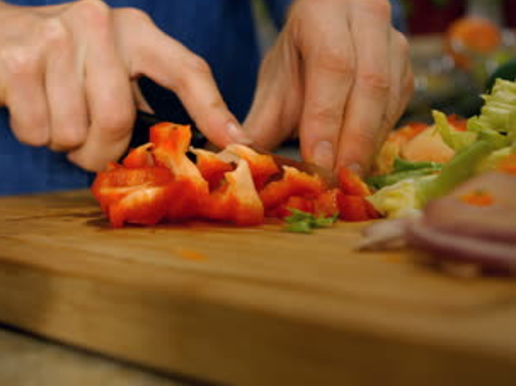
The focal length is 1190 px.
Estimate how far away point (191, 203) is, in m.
0.620
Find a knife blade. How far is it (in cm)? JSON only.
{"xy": [206, 143], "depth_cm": 71.0}
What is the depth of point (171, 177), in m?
0.622
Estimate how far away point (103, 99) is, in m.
0.667
